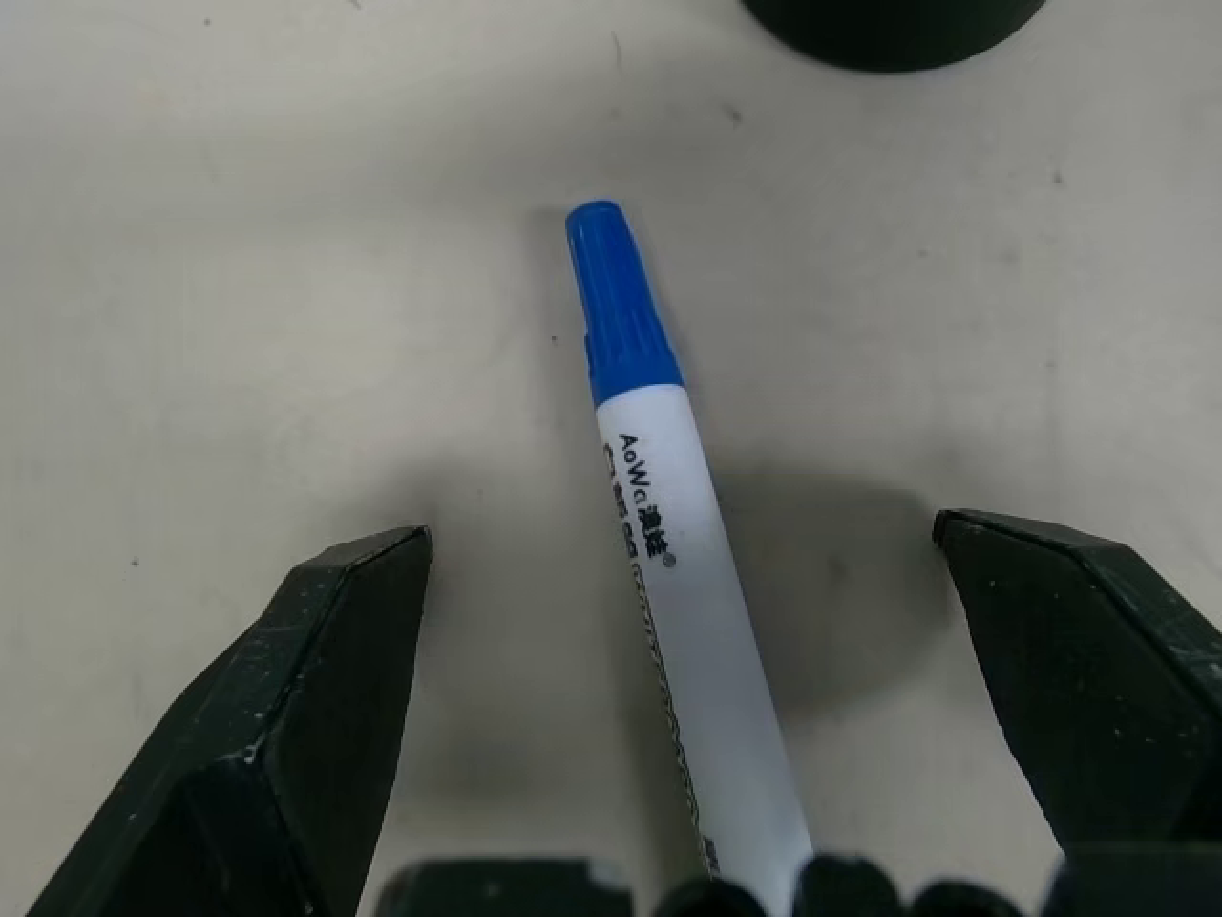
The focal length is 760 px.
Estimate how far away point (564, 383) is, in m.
0.120
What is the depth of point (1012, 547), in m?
0.085
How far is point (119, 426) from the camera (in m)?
0.121
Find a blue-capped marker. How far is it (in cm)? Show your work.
Pixel: (745, 801)
Edges: (632, 573), (730, 549)
Size in the image = √((730 - 632)² + (573 - 549)²) = 101 px
Actual size ≈ 1.3 cm
Depth = focal length × actual size / size in the image = 760 × 1.3 / 101 = 9.8 cm
